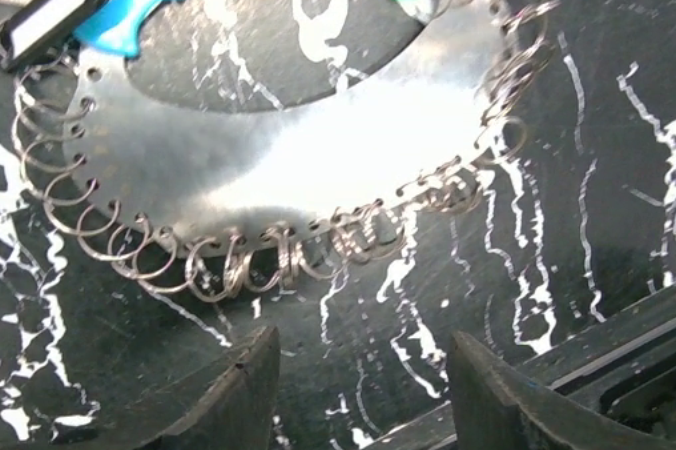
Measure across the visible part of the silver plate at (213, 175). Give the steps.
Real size ≈ 15.0 cm
Edge pixels: (86, 164), (478, 91)
Size in pixels = √((478 − 86)² + (164 − 91)²) = 399 px
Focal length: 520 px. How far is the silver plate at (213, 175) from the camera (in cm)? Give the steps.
Distance from the camera = focal length × real size / size in pixels = 520 × 15.0 / 399 = 19.5 cm
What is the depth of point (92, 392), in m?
0.204
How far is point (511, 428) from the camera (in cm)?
8.1
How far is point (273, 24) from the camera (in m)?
0.185
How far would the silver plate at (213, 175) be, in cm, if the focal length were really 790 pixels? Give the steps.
Distance from the camera = focal length × real size / size in pixels = 790 × 15.0 / 399 = 29.7 cm
